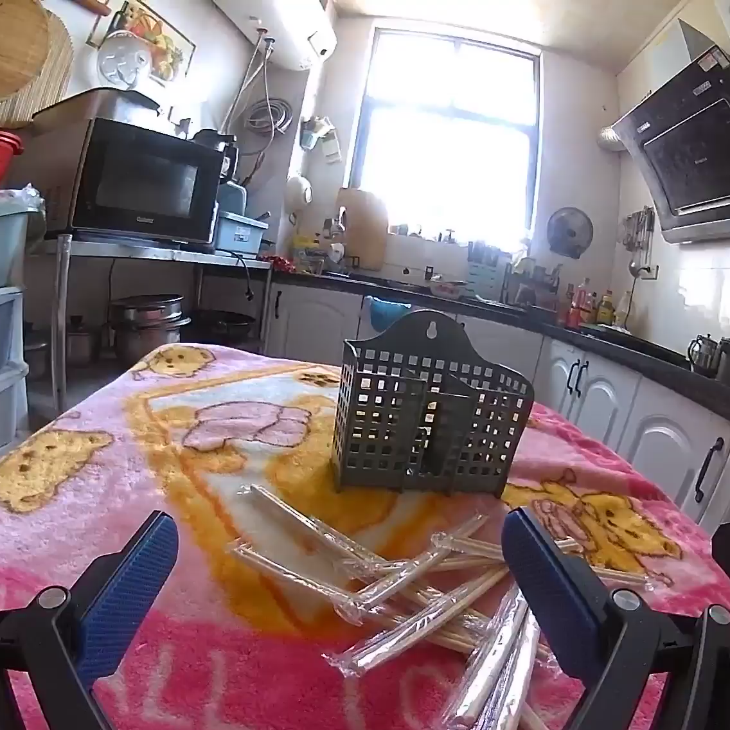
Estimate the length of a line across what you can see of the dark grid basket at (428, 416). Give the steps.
Physical size ≈ 17.6 cm
Edge pixels: (430, 490), (437, 312)
Size in pixels = √((437 − 430)² + (490 − 312)²) = 178 px
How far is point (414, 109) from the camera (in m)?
1.933
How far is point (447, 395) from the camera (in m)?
0.331
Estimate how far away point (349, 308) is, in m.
1.698
